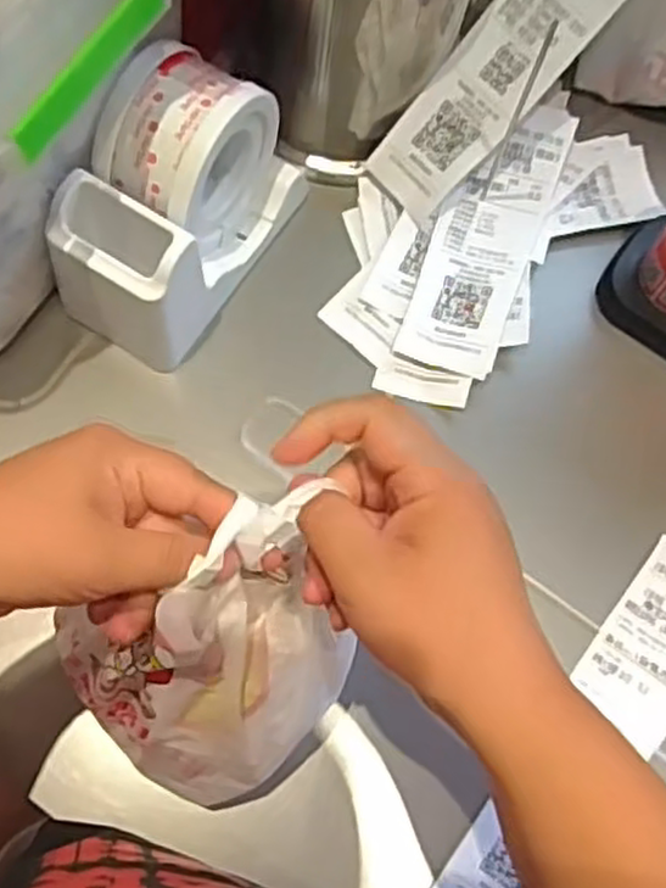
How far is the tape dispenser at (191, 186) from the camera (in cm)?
47.6
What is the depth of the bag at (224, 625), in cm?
36.1
